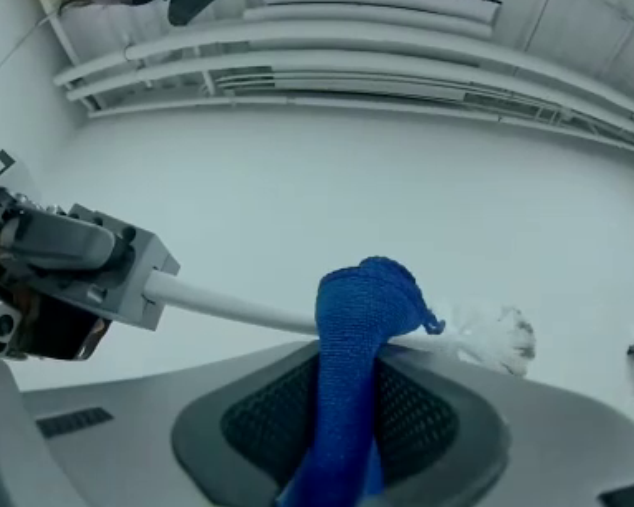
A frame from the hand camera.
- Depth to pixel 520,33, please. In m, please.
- approx. 0.886 m
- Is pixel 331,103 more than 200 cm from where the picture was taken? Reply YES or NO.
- NO
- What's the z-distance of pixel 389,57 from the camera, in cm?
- approx. 105.2 cm
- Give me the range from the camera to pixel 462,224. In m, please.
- approx. 1.031 m
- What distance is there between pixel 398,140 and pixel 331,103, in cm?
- approx. 46.3 cm
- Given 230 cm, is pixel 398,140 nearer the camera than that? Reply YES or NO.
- YES
